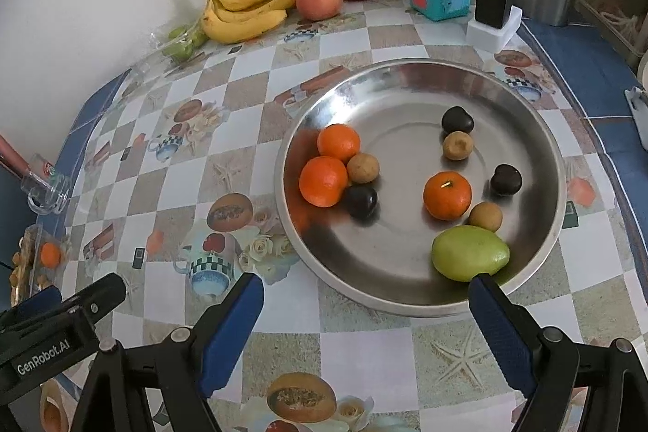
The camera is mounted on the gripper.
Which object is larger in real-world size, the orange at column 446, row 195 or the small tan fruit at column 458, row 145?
orange
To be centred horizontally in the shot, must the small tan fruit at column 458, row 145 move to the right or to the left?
left
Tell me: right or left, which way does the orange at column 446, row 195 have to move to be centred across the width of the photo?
left
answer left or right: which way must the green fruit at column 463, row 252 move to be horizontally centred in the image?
left
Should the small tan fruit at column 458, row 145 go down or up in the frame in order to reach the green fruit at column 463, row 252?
down
